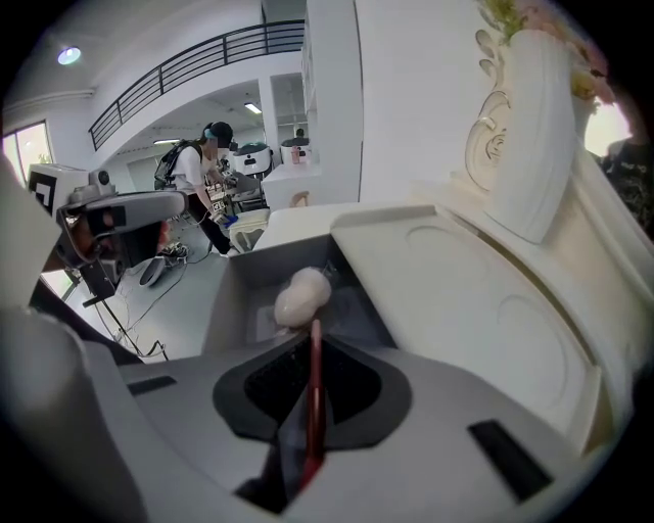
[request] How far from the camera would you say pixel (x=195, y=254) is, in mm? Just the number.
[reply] 1643
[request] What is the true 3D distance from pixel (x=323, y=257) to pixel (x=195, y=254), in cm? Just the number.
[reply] 217
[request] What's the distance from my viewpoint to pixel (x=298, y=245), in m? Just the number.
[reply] 0.15
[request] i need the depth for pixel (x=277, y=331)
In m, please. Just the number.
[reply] 0.13
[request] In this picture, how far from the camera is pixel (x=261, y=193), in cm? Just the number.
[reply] 185
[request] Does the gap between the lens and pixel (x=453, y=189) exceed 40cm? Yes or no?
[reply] no
